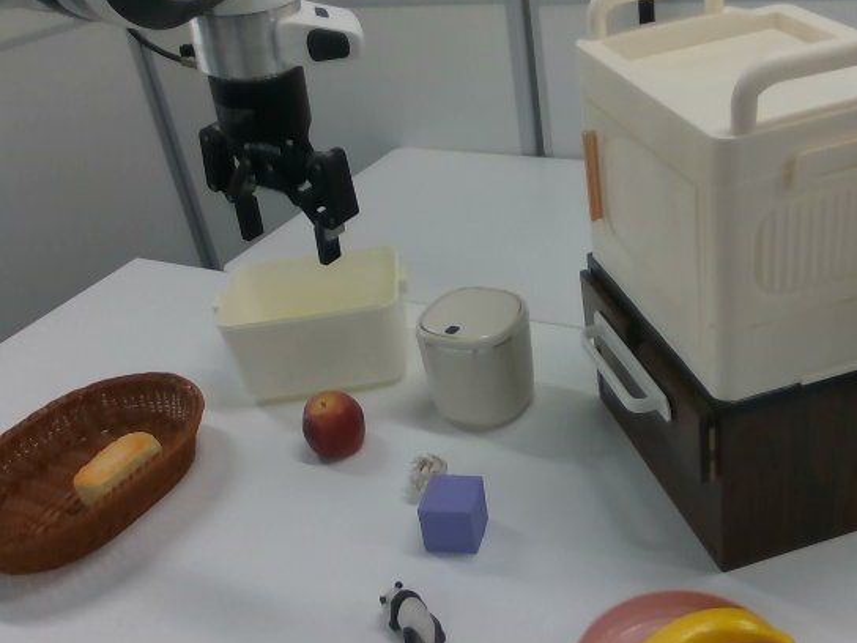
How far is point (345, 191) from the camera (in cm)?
79.0
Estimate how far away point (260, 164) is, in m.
0.804
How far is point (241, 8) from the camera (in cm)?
69.4
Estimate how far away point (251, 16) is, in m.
0.698
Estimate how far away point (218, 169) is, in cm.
83.8
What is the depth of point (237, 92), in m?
0.737
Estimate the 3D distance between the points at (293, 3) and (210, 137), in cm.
15.5
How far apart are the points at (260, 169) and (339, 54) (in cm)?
12.7
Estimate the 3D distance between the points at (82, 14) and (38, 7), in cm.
4.7
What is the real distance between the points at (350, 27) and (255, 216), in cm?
21.4
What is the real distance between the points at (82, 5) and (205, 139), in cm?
19.4
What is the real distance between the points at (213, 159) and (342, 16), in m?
0.178
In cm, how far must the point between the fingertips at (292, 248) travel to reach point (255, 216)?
4.8
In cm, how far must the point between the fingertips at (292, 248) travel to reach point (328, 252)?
5.2
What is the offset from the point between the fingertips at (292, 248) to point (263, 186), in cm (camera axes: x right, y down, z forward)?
-1.5, -4.7, -4.2
